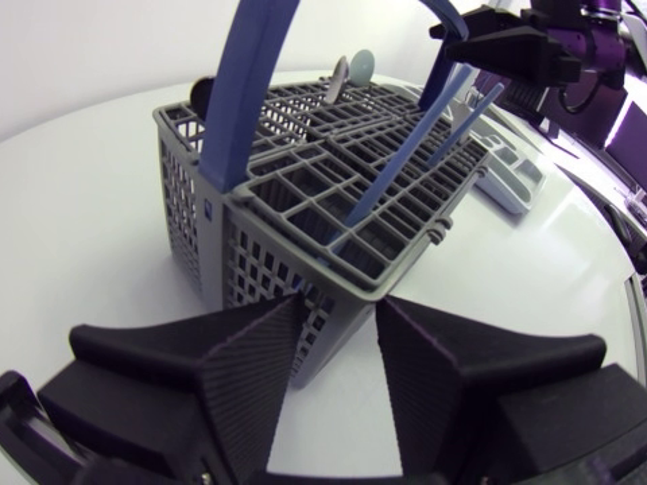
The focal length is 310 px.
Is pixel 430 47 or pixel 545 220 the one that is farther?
pixel 430 47

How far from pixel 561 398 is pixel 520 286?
338 millimetres

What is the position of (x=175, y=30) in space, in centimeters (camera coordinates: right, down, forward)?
(-24.7, -33.2, 36.2)

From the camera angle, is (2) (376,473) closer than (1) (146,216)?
Yes

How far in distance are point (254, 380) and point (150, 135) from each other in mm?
354

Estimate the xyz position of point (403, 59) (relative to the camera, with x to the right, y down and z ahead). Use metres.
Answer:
(0.289, -0.673, 0.956)

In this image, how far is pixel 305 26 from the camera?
1.816ft

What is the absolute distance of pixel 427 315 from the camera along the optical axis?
0.075 meters

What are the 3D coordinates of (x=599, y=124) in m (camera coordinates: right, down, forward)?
(1.464, -0.602, 1.037)

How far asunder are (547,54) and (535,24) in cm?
5.9

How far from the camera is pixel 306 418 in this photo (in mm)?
168

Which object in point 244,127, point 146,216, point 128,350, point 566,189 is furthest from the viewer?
point 566,189

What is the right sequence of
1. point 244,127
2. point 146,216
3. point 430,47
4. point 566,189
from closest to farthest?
point 244,127 < point 146,216 < point 566,189 < point 430,47

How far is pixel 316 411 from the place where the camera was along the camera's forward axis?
0.172 m

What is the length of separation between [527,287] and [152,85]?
0.631 m

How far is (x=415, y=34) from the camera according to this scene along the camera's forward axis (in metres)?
0.888

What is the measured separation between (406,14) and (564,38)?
832mm

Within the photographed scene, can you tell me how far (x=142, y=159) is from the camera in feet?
0.925

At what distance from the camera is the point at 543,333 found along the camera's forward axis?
26.2 cm

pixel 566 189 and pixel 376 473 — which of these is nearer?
pixel 376 473

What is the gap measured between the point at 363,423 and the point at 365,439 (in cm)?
1.2

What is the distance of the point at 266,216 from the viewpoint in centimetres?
10.9

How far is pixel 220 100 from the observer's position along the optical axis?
0.291 ft
